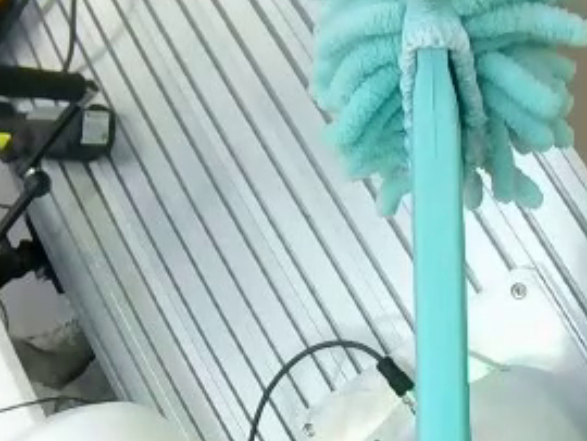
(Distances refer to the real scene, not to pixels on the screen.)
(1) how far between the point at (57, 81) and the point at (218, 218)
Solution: approximately 0.182 m
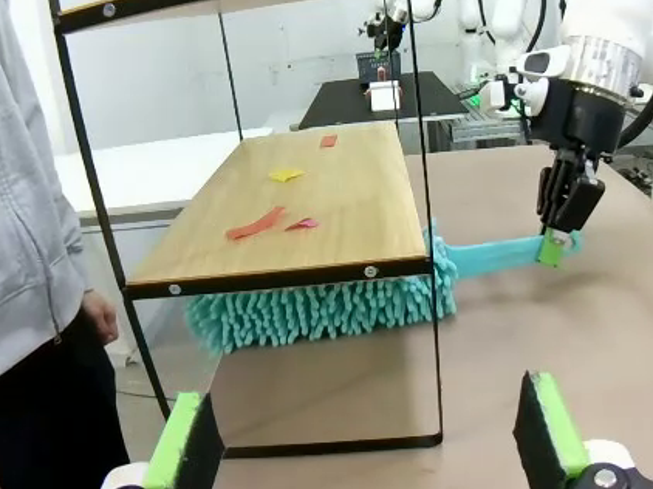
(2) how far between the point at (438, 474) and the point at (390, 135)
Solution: approximately 0.379 m
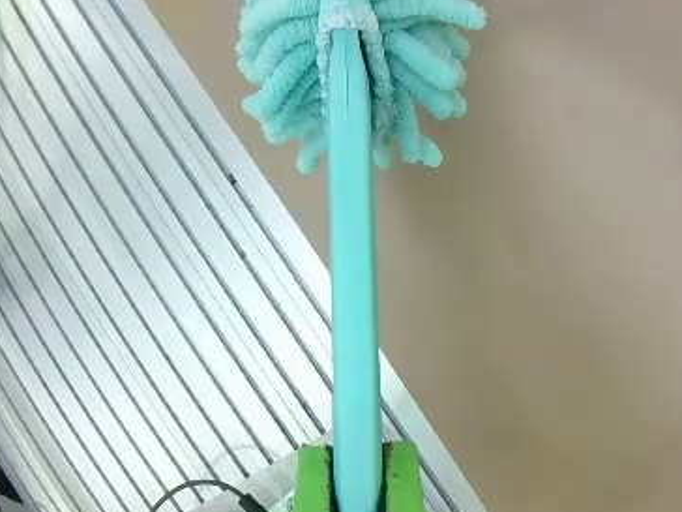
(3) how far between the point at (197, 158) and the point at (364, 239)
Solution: approximately 0.448 m
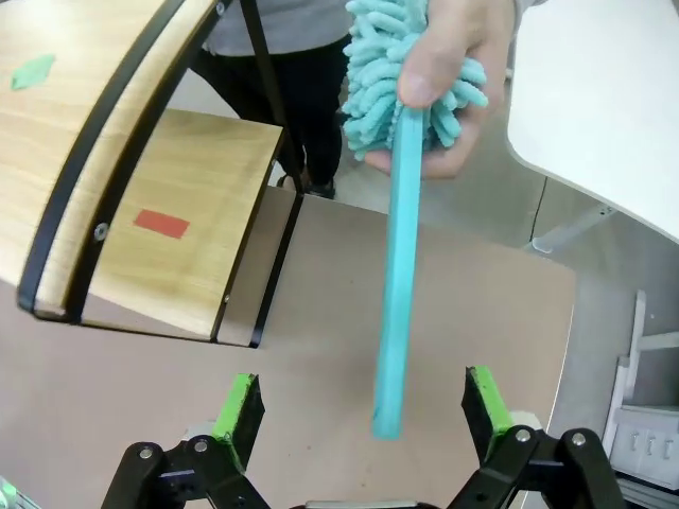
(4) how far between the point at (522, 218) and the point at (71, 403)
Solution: approximately 1.565 m
